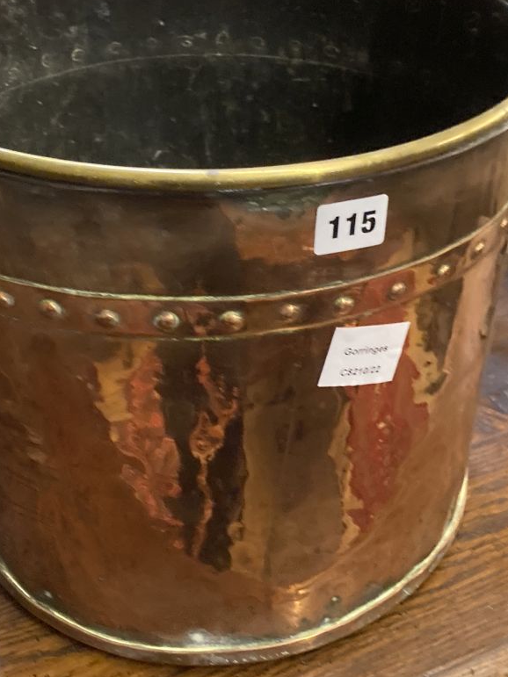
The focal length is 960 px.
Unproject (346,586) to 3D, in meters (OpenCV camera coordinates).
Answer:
(0.06, 0.17, 0.64)

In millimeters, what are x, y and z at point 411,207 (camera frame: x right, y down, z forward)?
(79, -66, 481)

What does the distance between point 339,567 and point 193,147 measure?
0.46 meters

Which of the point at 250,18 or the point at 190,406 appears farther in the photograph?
the point at 250,18

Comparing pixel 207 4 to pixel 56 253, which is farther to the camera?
pixel 207 4

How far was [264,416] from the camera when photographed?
52cm

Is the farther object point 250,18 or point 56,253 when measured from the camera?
point 250,18

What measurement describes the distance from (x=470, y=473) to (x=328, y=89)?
1.19ft

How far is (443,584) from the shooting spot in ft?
2.40

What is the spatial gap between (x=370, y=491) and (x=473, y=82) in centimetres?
34

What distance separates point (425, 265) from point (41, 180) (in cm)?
21

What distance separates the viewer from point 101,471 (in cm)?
54

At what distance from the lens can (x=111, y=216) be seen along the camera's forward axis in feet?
1.47

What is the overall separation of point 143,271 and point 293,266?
0.24 ft

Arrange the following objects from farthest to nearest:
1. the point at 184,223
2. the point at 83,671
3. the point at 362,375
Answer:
the point at 83,671
the point at 362,375
the point at 184,223

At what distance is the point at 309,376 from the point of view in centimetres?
51

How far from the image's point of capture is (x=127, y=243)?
455 mm

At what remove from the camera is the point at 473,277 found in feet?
1.85

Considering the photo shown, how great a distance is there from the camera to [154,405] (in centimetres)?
51

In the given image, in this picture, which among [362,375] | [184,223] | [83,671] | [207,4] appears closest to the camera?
[184,223]

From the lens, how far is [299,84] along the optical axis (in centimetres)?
86

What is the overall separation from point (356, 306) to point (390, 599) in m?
0.28

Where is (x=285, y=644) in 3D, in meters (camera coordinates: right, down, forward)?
(0.02, 0.21, 0.65)
